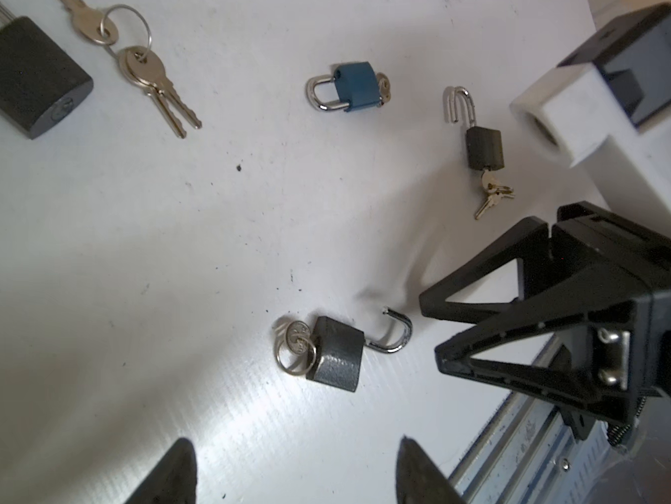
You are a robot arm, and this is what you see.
Query: Does the larger black padlock @ (24, 77) fall inside the left half of the frame?
Result: Yes.
Query: If the gripper pushed the shackle @ (392, 333) sideways away from itself, which way would the shackle @ (392, 333) slide, left or right, from the camera's view?
Result: Right.
Query: To swap the places of the larger black padlock @ (24, 77) and the blue padlock @ (357, 85), which way in the image must the blue padlock @ (357, 85) move, right or left?
Result: Left.
Query: First claim: the shackle @ (392, 333) is nearer the camera than the larger black padlock @ (24, 77). Second claim: the larger black padlock @ (24, 77) is nearer the camera than the shackle @ (392, 333). Which is true, the second claim or the first claim?
Result: The second claim.
Query: Would the blue padlock @ (357, 85) need a longer hook than the larger black padlock @ (24, 77) to pull it in to the camera?
Result: Yes.
